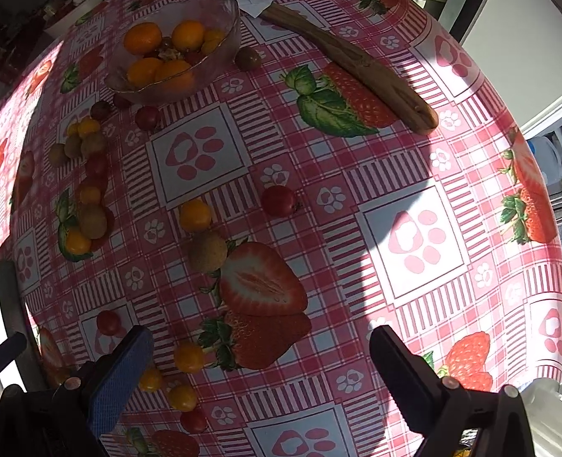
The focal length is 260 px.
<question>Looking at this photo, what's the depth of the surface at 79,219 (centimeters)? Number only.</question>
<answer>16.6</answer>
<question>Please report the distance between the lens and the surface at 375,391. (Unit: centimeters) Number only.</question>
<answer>14.8</answer>
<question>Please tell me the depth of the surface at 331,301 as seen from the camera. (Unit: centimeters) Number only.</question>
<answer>16.2</answer>
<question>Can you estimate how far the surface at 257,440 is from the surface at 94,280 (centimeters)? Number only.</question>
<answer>19.1</answer>
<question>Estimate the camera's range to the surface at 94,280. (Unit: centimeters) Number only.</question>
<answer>17.8</answer>
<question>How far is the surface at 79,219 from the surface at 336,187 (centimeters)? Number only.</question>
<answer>20.4</answer>
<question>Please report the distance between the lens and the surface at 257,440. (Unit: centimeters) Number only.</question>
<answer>14.7</answer>
